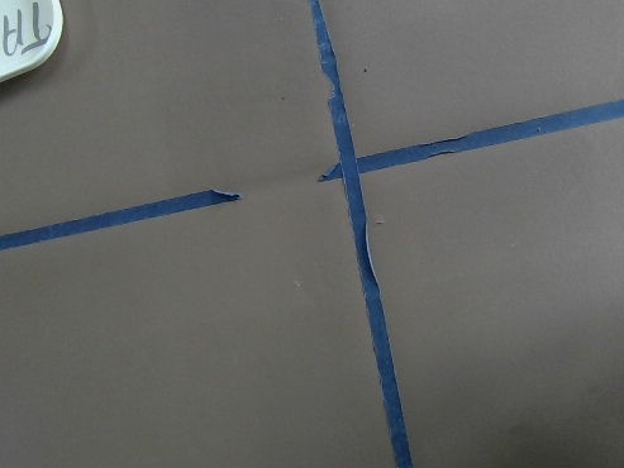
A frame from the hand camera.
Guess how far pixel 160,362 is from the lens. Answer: About 393 millimeters
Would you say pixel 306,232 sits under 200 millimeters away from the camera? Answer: No
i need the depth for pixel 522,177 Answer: About 342 millimeters
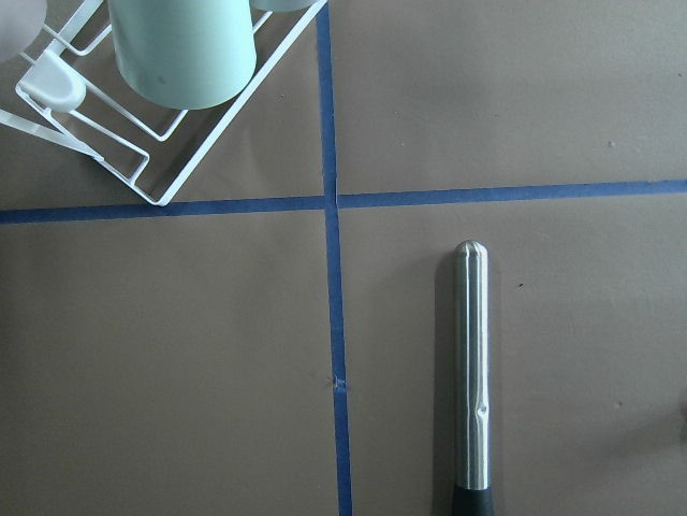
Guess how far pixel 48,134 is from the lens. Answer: About 309 millimeters
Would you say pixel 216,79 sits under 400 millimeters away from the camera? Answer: Yes
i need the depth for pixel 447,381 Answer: About 365 millimeters
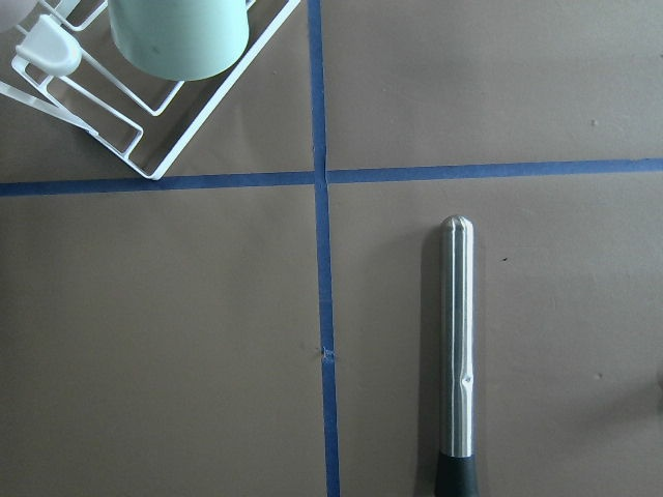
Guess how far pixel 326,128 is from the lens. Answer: About 355 millimeters
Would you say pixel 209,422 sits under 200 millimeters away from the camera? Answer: No
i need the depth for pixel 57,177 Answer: About 353 millimeters
